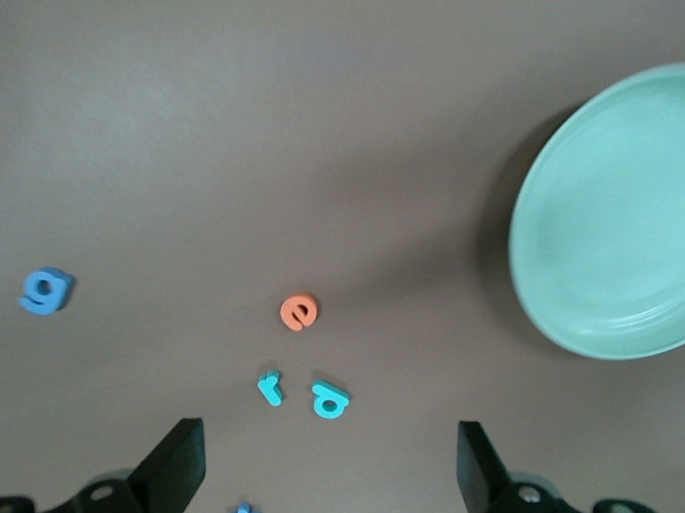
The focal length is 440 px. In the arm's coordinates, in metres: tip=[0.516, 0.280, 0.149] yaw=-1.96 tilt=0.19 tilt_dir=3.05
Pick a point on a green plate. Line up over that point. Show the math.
Green plate: pixel (633, 213)
Where the gripper would land: (333, 289)
Gap right in the picture ≈ 0.216 m
Gap up in the picture ≈ 0.052 m
Picture right, in the arm's axes = (cos(yaw), sin(yaw)) = (cos(-1.96), sin(-1.96)) = (-0.379, -0.925)
Picture up, in the arm's axes = (-sin(yaw), cos(yaw)) = (0.925, -0.379)
Move = gap right * picture right + gap up * picture up = 0.216 * (-0.379, -0.925) + 0.052 * (0.925, -0.379) = (-0.034, -0.220) m
Target = tip + move = (0.516, 0.280) + (-0.034, -0.220) = (0.482, 0.060) m
Distance to move = sqrt((-0.034)^2 + (-0.220)^2) = 0.223 m
Lined up already (within 0.02 m)? 0.223 >= 0.02, so no
